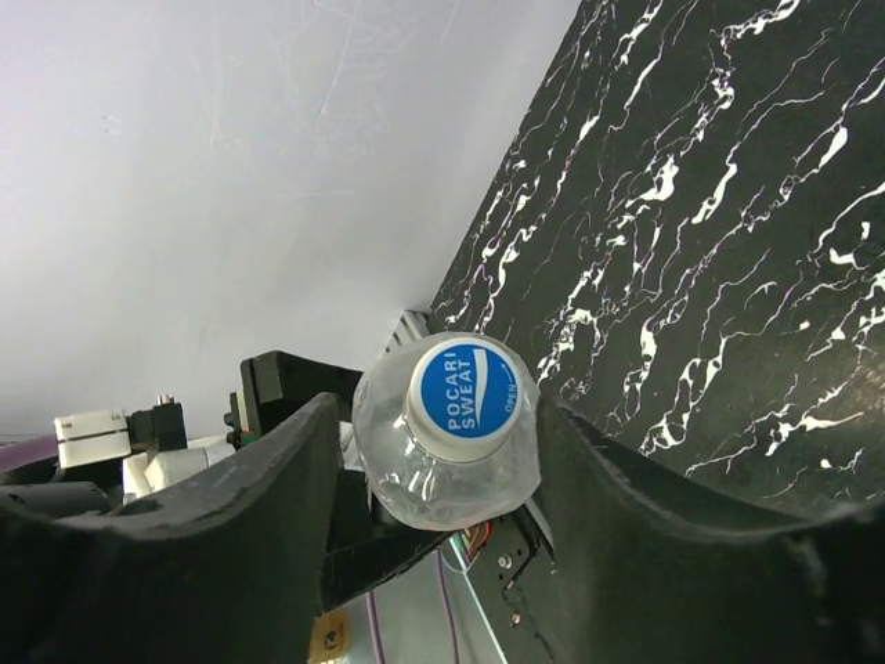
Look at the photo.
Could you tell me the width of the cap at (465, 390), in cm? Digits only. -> 2.9
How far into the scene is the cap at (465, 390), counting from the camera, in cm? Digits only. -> 13.6
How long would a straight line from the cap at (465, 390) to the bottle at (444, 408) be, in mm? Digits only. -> 7
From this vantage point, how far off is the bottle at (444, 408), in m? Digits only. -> 0.135
